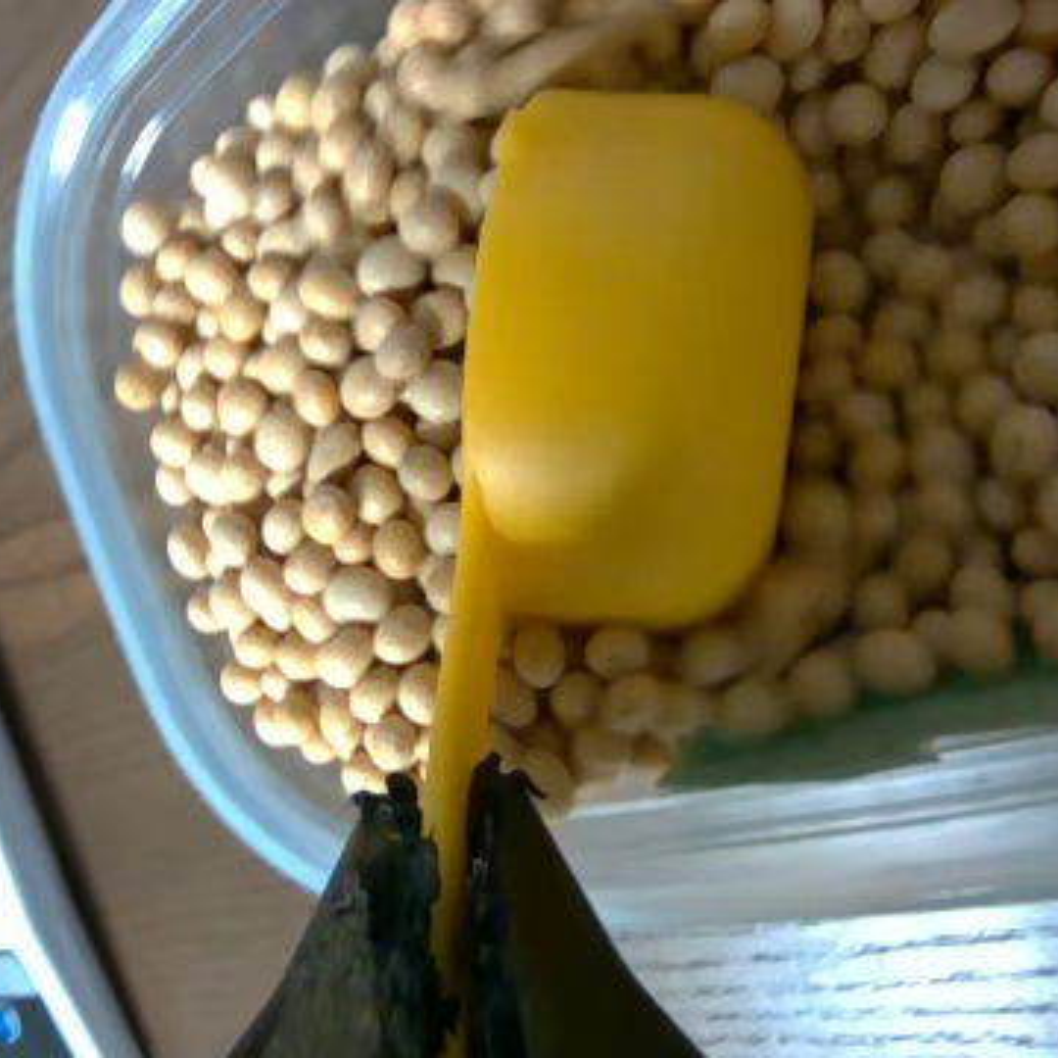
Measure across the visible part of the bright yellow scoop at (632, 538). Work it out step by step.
Physical size: about 3.1 cm
Edge pixels: (463, 519), (766, 553)
Size in the image = sqrt((766 - 463)^2 + (553 - 519)^2) = 305 px
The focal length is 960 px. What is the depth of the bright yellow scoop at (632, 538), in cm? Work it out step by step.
Depth = focal length * physical size / size in the image = 960 * 3.1 / 305 = 9.8 cm
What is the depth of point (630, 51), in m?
0.107
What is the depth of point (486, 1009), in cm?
6.2
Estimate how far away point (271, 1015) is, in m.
0.062
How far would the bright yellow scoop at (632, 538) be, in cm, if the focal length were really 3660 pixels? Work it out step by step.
Depth = focal length * physical size / size in the image = 3660 * 3.1 / 305 = 37.2 cm
